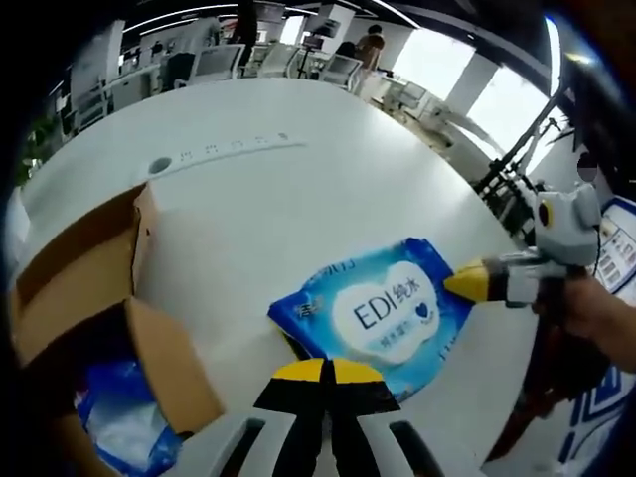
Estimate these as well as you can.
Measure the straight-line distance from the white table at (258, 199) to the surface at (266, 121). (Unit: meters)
0.235 m
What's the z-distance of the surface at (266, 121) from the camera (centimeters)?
34.0 cm
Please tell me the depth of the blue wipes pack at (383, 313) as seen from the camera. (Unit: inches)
6.1 in
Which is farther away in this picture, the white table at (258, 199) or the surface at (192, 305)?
The white table at (258, 199)
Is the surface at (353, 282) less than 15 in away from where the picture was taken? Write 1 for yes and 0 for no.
1
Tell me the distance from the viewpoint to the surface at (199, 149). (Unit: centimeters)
25.0 cm
